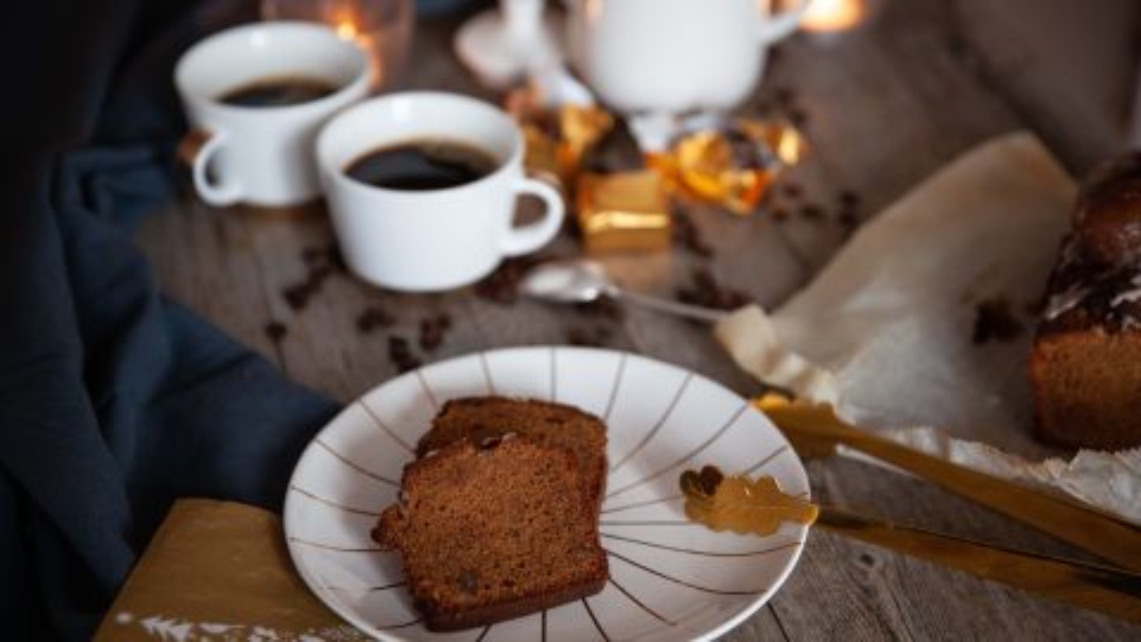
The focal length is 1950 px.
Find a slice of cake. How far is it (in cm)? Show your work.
Location: (495, 531)
Opposite edges: (374, 538), (597, 526)
Size in pixels = √((597 − 374)² + (538 − 526)²) = 223 px
Physical size ≈ 8.2 cm
Depth = focal length × physical size / size in pixels = 1950 × 8.2 / 223 = 71.7 cm
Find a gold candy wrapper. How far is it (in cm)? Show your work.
Location: (730, 162)
Opposite edges: (650, 165), (804, 148)
Size in pixels = √((804 − 650)² + (165 − 148)²) = 155 px
Physical size ≈ 7.6 cm
Depth = focal length × physical size / size in pixels = 1950 × 7.6 / 155 = 95.6 cm
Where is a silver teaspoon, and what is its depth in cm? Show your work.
Location: (600, 286)
Opposite edges: (528, 274), (726, 315)
Size in pixels = √((726 − 528)² + (315 − 274)²) = 202 px
Physical size ≈ 9.2 cm
Depth = focal length × physical size / size in pixels = 1950 × 9.2 / 202 = 88.8 cm
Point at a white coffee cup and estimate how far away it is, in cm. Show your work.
Location: (431, 215)
Opposite edges: (317, 160), (557, 231)
Size in pixels = √((557 − 317)² + (231 − 160)²) = 250 px
Physical size ≈ 11.3 cm
Depth = focal length × physical size / size in pixels = 1950 × 11.3 / 250 = 88.1 cm
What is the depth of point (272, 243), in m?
0.938
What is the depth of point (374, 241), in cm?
87.3
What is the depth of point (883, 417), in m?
0.828
